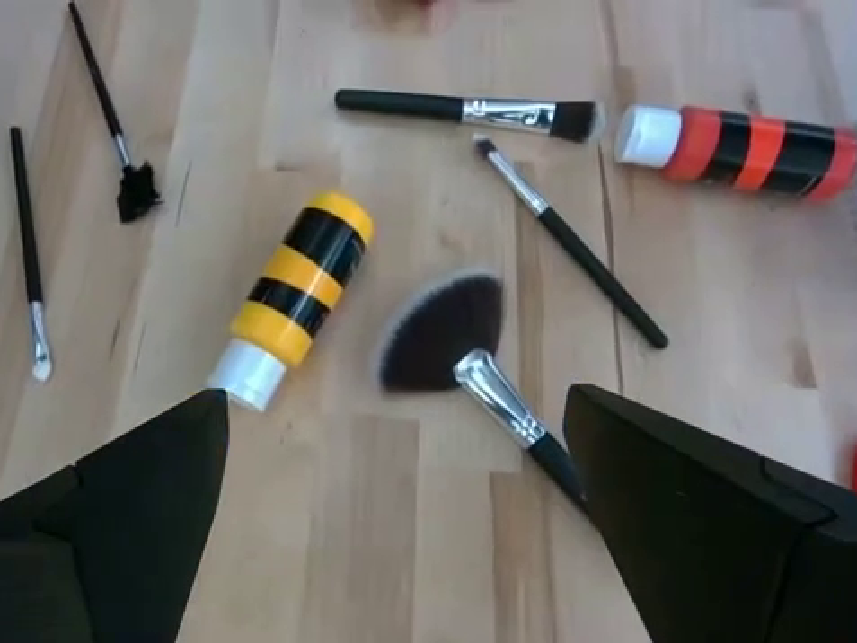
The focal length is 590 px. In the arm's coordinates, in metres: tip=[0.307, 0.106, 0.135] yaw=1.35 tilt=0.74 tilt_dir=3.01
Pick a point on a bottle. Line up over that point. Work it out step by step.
Bottle: pixel (309, 270)
Going straight down, the gripper lands at: (410, 490)
Offset right in the picture ~ -0.039 m
Offset up in the picture ~ 0.084 m
Picture right, in the arm's axes = (cos(yaw), sin(yaw)) = (cos(1.35), sin(1.35)) = (0.219, 0.976)
Picture up, in the arm's axes = (-sin(yaw), cos(yaw)) = (-0.976, 0.219)
Move = offset right * picture right + offset up * picture up = -0.039 * (0.219, 0.976) + 0.084 * (-0.976, 0.219) = (-0.091, -0.020) m
Target = tip + move = (0.307, 0.106) + (-0.091, -0.020) = (0.216, 0.086) m
Distance to move = sqrt((-0.091)**2 + (-0.020)**2) = 0.093 m
Lined up before the move (within 0.02 m)? 0.093 >= 0.02, so no
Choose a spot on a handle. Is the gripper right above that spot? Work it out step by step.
Handle: pixel (428, 106)
Going straight down, the gripper lands at: (410, 490)
Offset right in the picture ~ 0.014 m
Offset up in the picture ~ 0.188 m
Picture right, in the arm's axes = (cos(yaw), sin(yaw)) = (cos(1.35), sin(1.35)) = (0.219, 0.976)
Picture up, in the arm's axes = (-sin(yaw), cos(yaw)) = (-0.976, 0.219)
Move = offset right * picture right + offset up * picture up = 0.014 * (0.219, 0.976) + 0.188 * (-0.976, 0.219) = (-0.180, 0.055) m
Target = tip + move = (0.307, 0.106) + (-0.180, 0.055) = (0.127, 0.161) m
Distance to move = sqrt((-0.180)**2 + 0.055**2) = 0.188 m
Lined up (within 0.02 m)? 0.188 >= 0.02, so no
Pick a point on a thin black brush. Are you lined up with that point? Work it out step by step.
Thin black brush: pixel (137, 198)
Going straight down, the gripper lands at: (410, 490)
Offset right in the picture ~ -0.130 m
Offset up in the picture ~ 0.136 m
Picture right, in the arm's axes = (cos(yaw), sin(yaw)) = (cos(1.35), sin(1.35)) = (0.219, 0.976)
Picture up, in the arm's axes = (-sin(yaw), cos(yaw)) = (-0.976, 0.219)
Move = offset right * picture right + offset up * picture up = -0.130 * (0.219, 0.976) + 0.136 * (-0.976, 0.219) = (-0.161, -0.097) m
Target = tip + move = (0.307, 0.106) + (-0.161, -0.097) = (0.146, 0.009) m
Distance to move = sqrt((-0.161)**2 + (-0.097)**2) = 0.188 m
Lined up (within 0.02 m)? 0.188 >= 0.02, so no
